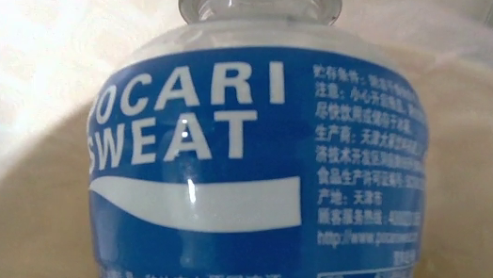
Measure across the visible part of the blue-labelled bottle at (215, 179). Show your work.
True size ≈ 6.1 cm
Opposite edges: (90, 179), (423, 179)
Size in pixels = 423 − 90 = 333 px
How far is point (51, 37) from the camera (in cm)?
24.2
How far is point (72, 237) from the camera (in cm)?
17.3
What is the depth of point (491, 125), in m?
0.157
